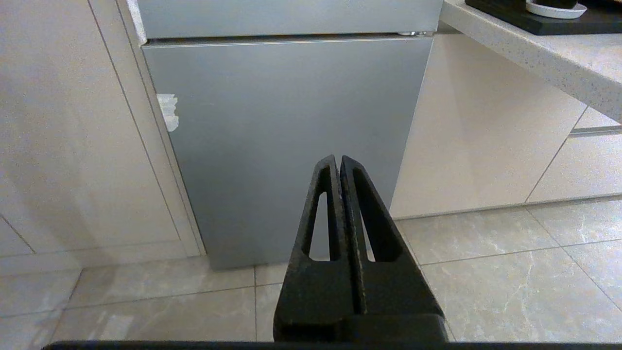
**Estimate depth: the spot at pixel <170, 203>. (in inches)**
approximately 35.8 in

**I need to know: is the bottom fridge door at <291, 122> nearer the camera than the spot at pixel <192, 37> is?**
nope

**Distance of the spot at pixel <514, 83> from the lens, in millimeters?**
approximately 882 mm

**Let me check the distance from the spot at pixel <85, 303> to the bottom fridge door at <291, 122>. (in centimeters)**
approximately 86.9 cm

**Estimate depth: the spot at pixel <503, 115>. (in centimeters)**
approximately 94.9 cm

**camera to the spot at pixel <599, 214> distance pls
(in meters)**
approximately 1.306 m

